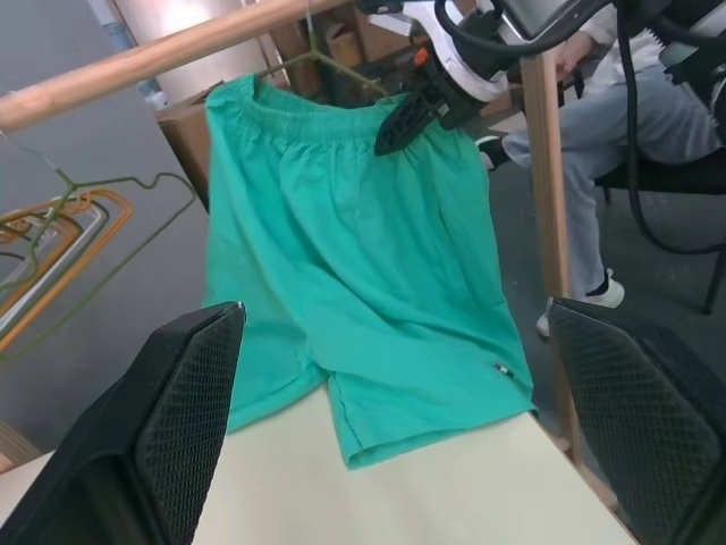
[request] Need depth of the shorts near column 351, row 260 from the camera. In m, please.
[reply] 0.429 m
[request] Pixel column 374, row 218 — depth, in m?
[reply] 0.427 m
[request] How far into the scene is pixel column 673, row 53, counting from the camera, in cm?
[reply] 30.7 cm
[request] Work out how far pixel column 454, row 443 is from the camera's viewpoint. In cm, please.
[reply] 34.5 cm
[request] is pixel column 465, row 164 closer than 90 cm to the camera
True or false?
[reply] true
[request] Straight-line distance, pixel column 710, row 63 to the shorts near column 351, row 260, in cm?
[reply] 30.5 cm
